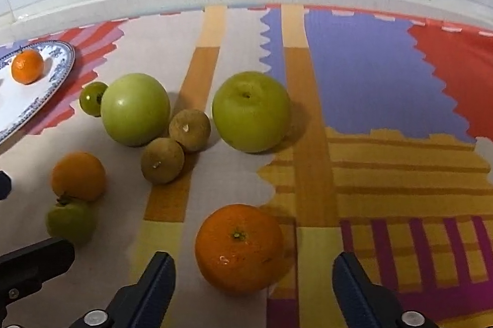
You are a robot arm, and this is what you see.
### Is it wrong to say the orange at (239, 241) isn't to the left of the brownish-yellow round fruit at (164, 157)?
No.

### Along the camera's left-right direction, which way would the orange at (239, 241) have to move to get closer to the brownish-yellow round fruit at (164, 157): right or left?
Left.

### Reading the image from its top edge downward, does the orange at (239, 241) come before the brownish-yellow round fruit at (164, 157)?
No.

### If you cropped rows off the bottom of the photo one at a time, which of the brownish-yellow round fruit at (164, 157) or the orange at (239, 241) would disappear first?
The orange.

